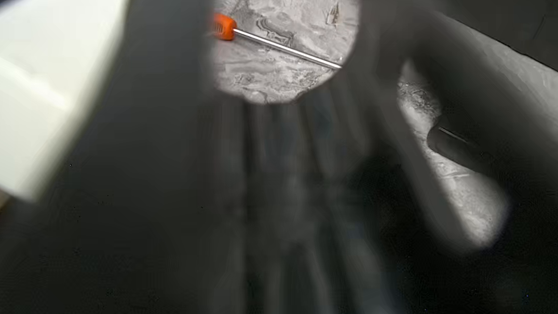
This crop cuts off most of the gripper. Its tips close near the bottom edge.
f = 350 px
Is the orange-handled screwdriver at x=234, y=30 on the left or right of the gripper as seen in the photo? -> left
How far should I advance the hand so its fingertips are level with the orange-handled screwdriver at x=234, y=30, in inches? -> 12.4 inches
